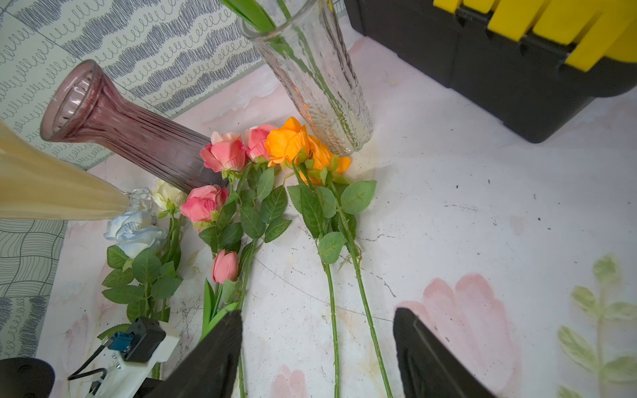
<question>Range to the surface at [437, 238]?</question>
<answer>~256 mm</answer>
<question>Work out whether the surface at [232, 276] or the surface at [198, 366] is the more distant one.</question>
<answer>the surface at [232, 276]</answer>
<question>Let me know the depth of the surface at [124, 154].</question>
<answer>~294 mm</answer>
